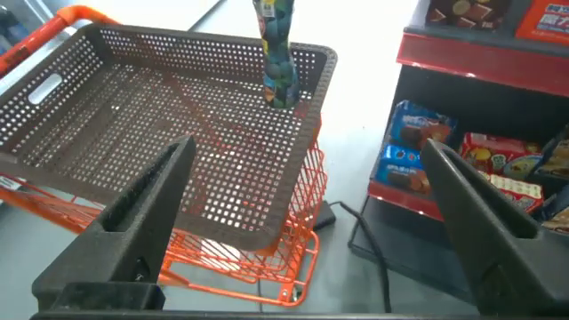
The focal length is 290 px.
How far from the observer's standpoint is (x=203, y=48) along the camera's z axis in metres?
0.55

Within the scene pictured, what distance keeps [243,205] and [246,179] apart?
0.04 meters

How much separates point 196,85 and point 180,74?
0.06 metres

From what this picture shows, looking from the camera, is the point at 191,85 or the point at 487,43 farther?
the point at 191,85

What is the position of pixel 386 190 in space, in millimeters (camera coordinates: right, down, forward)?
(245, 64, 696)

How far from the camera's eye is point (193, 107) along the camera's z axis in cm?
53.7

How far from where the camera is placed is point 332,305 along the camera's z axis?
98.3 cm

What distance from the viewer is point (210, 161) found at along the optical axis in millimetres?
462

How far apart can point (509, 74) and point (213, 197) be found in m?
0.43

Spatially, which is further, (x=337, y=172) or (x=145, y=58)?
(x=337, y=172)

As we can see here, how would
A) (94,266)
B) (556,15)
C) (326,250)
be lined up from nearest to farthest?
(94,266) < (556,15) < (326,250)

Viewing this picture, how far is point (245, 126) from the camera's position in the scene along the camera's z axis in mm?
497

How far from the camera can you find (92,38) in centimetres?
59.1

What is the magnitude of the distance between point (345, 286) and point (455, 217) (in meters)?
1.01

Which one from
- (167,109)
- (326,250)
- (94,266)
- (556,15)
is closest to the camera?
(94,266)

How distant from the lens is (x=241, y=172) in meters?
0.45

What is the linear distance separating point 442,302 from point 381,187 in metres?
0.55

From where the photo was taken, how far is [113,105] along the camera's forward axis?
55.8 centimetres

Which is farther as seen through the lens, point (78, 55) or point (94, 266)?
point (78, 55)

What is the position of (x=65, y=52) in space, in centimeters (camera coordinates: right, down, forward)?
(-42.5, -21.6, 55.8)

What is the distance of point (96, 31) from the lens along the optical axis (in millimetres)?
588

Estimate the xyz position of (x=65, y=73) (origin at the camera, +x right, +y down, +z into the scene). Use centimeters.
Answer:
(-42.5, -17.6, 55.8)

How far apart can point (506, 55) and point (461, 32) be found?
0.199ft
